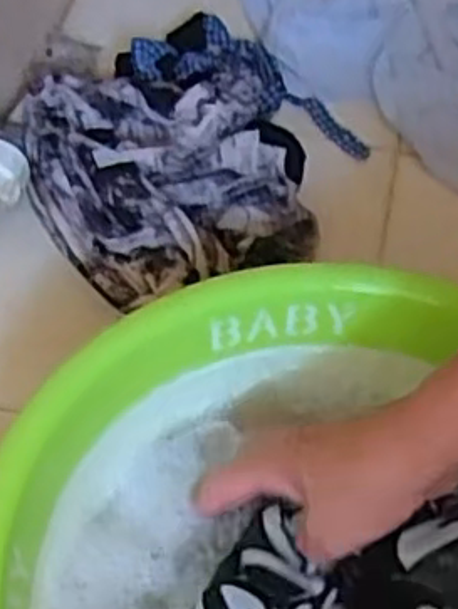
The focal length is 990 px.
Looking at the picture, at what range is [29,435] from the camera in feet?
1.52

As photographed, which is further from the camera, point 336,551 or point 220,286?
point 220,286

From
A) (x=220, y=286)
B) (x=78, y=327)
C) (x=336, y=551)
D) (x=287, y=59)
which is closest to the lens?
(x=336, y=551)

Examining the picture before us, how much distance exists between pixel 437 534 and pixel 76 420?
185 millimetres

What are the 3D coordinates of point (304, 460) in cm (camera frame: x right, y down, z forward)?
(3.6, 7.4, 47.4)

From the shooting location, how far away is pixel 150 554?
0.51 meters

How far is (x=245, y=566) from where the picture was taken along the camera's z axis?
1.620ft

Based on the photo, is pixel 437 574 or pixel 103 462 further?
pixel 103 462

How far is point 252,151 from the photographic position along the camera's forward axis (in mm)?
667

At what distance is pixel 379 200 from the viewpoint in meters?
0.74

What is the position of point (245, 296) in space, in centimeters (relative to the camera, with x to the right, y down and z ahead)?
(0.9, -0.4, 53.5)

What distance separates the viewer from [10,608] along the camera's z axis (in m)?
0.43

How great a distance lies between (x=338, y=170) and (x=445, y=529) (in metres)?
0.34

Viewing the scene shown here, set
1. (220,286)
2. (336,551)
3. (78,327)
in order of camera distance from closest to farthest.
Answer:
(336,551), (220,286), (78,327)

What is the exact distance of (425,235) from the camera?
732 millimetres

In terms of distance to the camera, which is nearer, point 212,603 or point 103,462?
point 212,603

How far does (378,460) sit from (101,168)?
292 millimetres

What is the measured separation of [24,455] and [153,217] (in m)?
0.21

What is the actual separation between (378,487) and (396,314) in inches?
4.71

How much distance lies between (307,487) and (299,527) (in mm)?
40

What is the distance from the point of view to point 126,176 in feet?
2.10

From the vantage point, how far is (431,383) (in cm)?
44.4

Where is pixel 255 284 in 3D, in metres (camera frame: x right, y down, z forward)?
(0.014, -0.011, 0.538)
